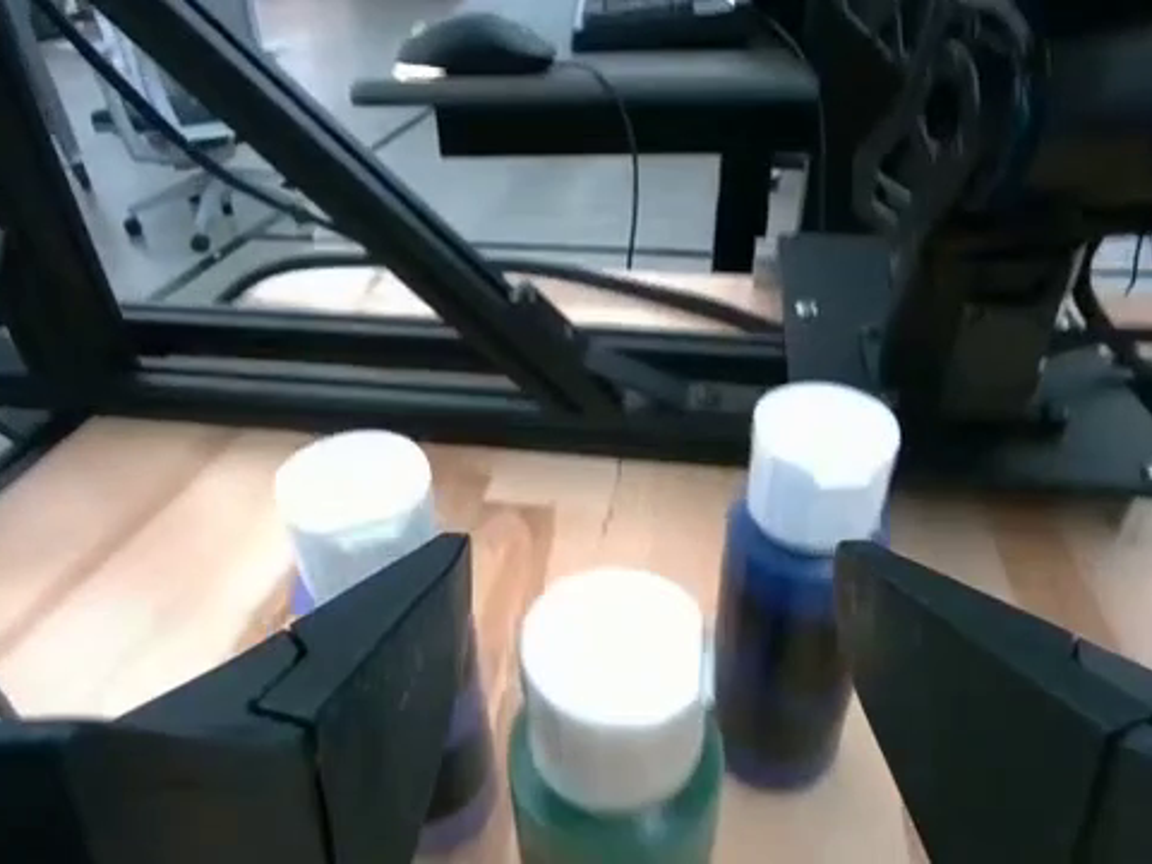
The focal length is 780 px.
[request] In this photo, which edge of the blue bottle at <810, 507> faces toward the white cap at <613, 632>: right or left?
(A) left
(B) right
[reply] A
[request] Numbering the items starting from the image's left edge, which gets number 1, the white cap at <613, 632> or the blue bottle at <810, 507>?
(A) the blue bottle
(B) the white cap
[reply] B
